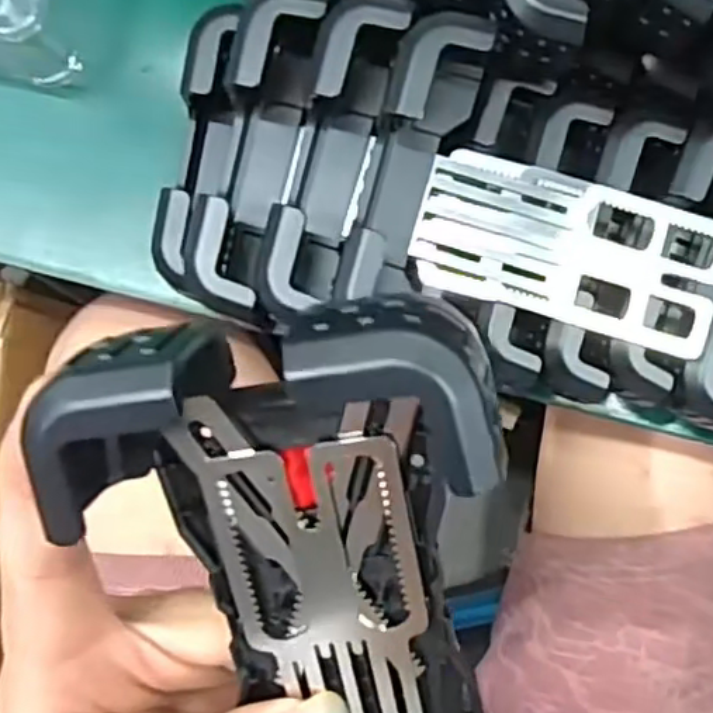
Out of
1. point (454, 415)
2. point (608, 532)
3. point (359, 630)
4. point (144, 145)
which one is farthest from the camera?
point (608, 532)

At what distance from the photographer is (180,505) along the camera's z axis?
184mm

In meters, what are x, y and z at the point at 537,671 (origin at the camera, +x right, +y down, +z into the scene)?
(0.099, 0.172, 0.429)

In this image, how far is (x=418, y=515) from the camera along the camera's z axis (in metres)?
0.18

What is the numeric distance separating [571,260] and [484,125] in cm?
5.2

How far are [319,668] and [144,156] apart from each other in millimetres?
213

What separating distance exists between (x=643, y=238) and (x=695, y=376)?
0.05 metres

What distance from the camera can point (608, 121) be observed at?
0.27m

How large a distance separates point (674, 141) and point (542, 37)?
61mm

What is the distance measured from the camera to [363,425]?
17.4cm

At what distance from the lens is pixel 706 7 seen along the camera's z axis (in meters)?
0.23

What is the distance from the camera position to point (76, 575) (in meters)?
0.19

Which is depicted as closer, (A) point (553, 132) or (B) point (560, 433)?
(A) point (553, 132)

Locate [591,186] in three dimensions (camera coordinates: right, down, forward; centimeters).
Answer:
(7.4, -5.3, 26.0)

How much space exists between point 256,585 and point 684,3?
189 millimetres

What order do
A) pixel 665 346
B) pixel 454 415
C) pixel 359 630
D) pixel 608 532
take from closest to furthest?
1. pixel 454 415
2. pixel 359 630
3. pixel 665 346
4. pixel 608 532

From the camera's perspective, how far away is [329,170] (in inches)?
10.53

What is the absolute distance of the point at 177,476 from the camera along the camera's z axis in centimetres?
18.2

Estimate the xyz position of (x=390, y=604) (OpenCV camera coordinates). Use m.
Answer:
(0.008, 0.056, 0.183)

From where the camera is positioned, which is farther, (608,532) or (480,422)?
(608,532)

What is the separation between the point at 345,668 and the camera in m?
0.19

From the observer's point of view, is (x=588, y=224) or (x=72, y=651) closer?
(x=72, y=651)

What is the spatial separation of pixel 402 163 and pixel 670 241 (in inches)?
3.44
